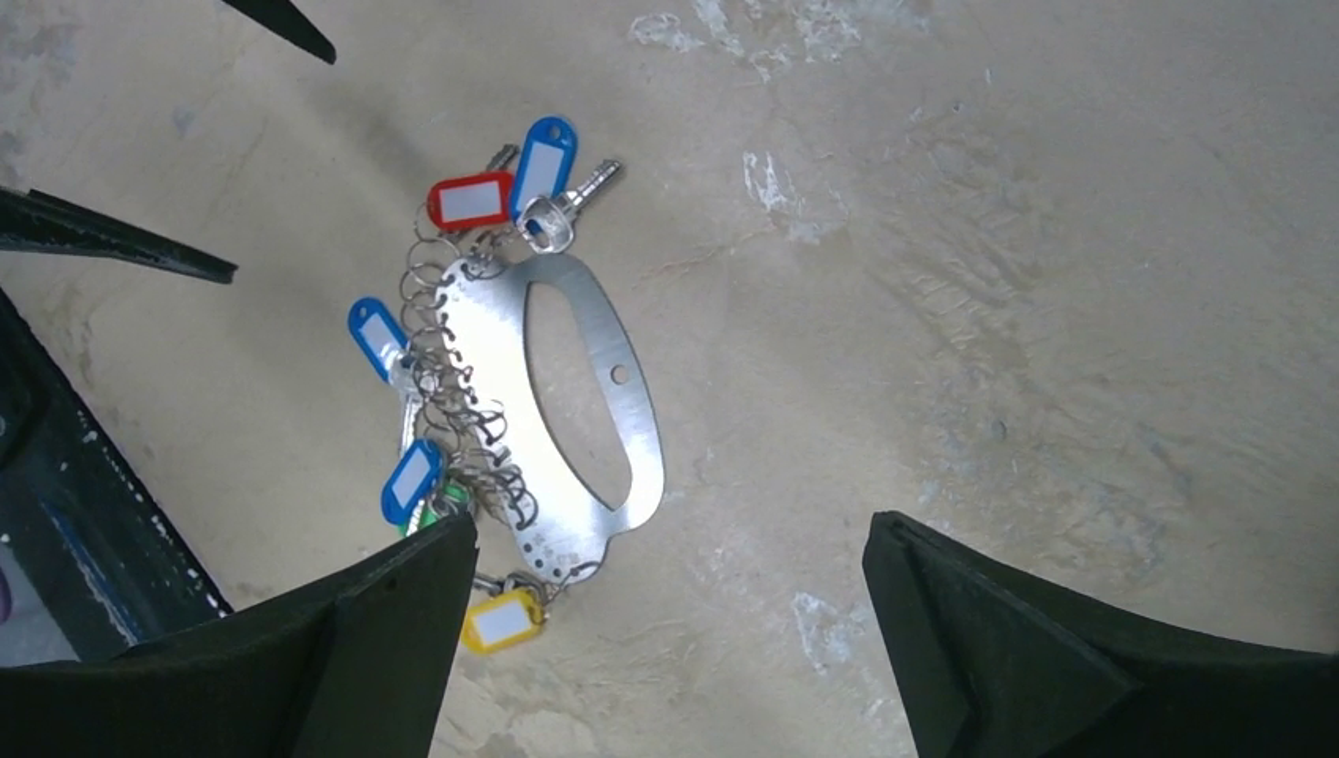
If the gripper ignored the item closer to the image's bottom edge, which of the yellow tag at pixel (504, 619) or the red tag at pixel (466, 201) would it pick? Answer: the red tag
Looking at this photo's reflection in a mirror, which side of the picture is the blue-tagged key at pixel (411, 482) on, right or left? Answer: right
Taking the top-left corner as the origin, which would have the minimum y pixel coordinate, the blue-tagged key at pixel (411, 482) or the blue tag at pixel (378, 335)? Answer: the blue tag
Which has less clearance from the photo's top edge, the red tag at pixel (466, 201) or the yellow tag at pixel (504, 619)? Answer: the red tag
